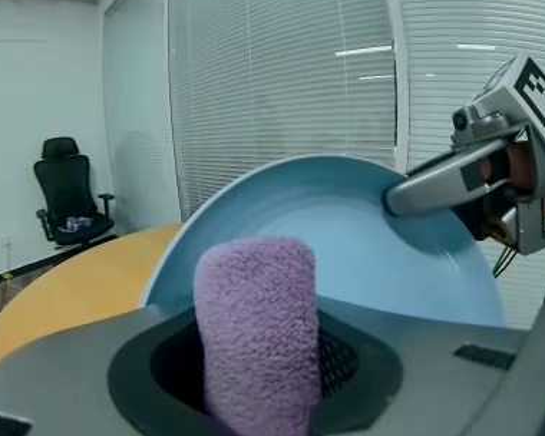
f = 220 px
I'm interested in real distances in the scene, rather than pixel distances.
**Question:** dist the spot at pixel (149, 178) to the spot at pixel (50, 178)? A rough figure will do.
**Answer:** Just about 1.1 meters.

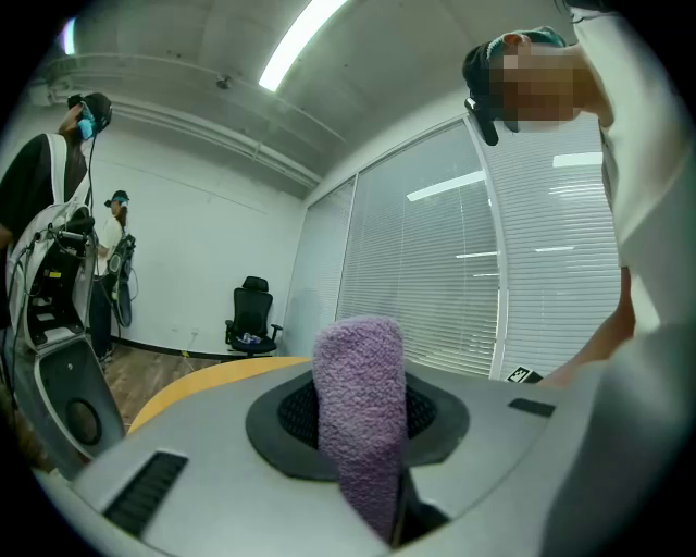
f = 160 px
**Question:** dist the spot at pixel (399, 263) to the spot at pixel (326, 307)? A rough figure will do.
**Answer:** Just about 0.8 meters.

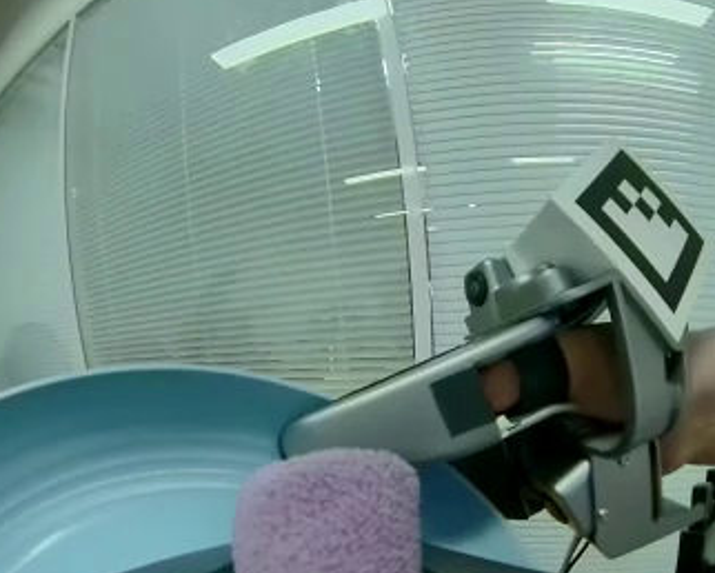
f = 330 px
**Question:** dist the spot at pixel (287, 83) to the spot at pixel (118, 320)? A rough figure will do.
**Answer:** Just about 0.8 meters.

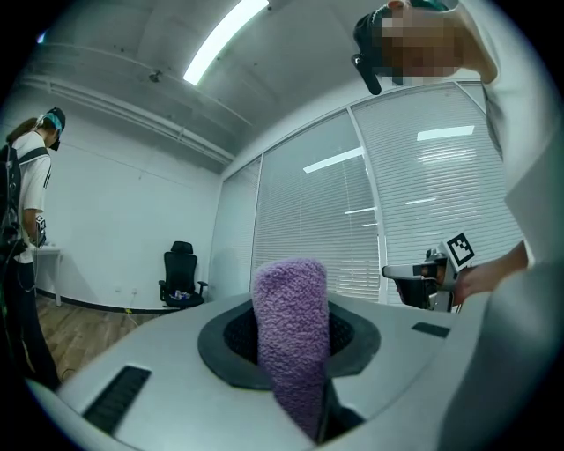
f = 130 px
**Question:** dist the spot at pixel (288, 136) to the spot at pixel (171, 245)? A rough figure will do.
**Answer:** Just about 2.3 meters.

